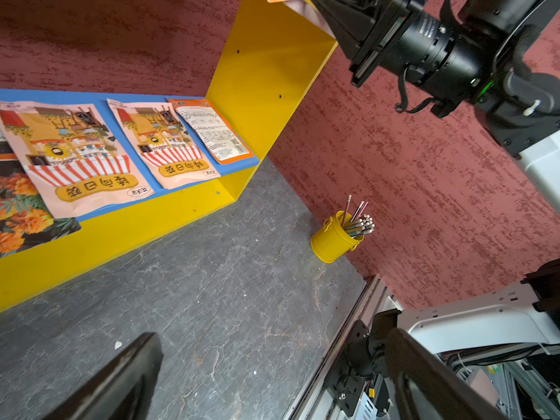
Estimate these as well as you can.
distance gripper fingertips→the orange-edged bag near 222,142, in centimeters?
43.7 centimetres.
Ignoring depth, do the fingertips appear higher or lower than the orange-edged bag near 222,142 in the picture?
Lower.
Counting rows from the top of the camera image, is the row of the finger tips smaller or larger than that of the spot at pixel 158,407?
Smaller.
